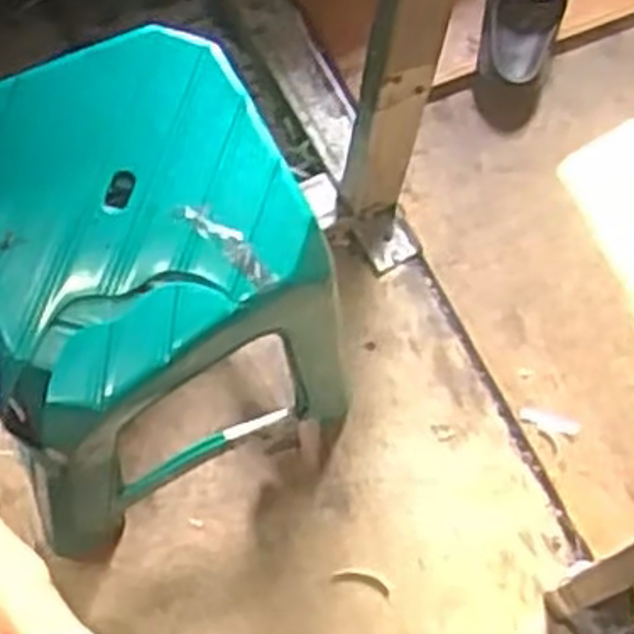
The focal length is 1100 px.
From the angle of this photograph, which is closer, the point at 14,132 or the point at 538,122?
the point at 14,132

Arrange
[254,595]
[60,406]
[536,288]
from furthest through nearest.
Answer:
1. [536,288]
2. [254,595]
3. [60,406]

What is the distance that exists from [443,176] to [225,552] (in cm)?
55.4

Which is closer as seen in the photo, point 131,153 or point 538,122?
point 131,153

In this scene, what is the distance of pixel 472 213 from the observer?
4.683ft

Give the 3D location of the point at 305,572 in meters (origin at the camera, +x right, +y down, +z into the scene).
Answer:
(-0.014, 0.293, 1.281)

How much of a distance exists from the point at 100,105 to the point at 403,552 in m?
0.662

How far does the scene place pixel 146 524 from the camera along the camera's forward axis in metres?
1.261

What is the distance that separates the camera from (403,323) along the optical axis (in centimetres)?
137.1

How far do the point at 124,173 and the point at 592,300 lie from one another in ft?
2.403

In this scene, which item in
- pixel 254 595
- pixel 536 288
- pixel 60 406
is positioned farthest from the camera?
pixel 536 288

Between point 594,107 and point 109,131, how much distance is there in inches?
32.75

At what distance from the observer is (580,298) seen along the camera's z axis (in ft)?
4.625

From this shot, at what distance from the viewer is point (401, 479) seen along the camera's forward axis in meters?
1.325

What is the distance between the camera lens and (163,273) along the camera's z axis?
0.892 meters

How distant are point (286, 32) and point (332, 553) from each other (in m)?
0.653

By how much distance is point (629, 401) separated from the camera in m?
1.385

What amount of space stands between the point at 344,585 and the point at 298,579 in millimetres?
53

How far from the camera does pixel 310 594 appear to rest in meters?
1.277

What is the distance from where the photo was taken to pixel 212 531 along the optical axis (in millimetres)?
1275

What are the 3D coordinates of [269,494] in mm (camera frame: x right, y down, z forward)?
(-55, 206, 1290)

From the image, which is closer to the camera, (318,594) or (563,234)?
(318,594)

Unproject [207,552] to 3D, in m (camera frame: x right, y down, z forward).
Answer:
(-0.126, 0.268, 1.273)
